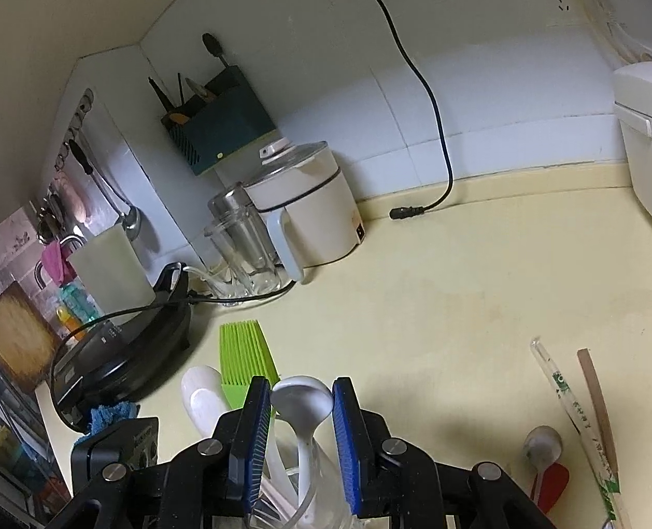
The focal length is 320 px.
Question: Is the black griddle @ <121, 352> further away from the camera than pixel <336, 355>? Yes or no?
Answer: yes

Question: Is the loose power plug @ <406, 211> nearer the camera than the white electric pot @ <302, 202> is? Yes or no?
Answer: no

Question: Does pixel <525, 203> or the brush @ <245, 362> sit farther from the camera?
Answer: pixel <525, 203>

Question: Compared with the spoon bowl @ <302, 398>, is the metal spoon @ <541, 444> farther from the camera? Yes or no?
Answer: yes

